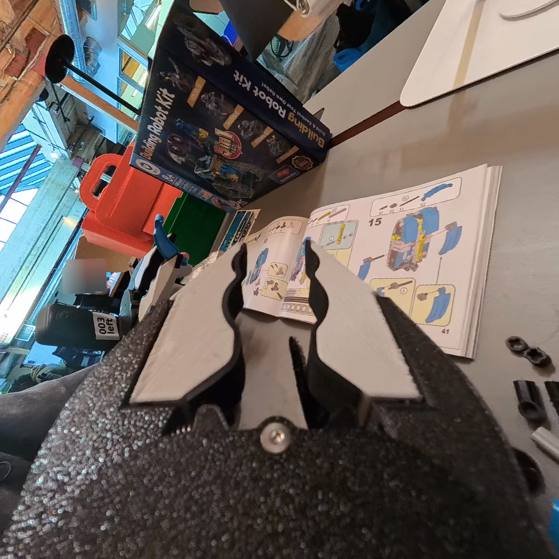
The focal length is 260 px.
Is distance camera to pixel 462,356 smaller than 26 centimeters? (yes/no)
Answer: Yes.
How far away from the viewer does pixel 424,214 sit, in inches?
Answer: 7.7 inches.
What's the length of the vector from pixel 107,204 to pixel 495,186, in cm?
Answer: 80.6 centimeters.
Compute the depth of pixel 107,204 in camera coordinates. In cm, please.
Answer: 69.0 centimeters.
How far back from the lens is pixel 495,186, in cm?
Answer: 16.4 centimeters.
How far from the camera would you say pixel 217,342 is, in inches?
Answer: 3.0 inches.
